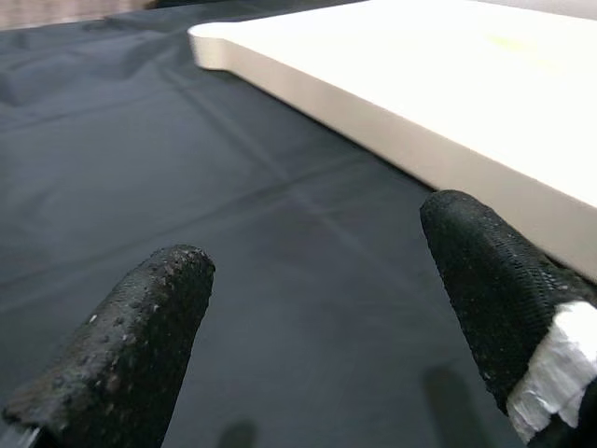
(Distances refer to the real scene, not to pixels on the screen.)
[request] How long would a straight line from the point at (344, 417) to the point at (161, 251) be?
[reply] I'd say 9.7 cm.
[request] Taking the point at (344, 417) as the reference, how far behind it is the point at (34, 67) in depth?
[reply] About 26.9 cm further away.
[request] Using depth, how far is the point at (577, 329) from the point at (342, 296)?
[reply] That's roughly 13.0 cm.
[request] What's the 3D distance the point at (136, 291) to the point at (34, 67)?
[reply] Just about 46.6 cm.
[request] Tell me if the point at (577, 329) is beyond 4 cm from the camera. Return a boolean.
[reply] True
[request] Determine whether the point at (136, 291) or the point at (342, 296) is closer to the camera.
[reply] The point at (136, 291) is closer to the camera.
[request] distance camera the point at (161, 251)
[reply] 8.9 cm, roughly.
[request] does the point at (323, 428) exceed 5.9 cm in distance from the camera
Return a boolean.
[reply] True
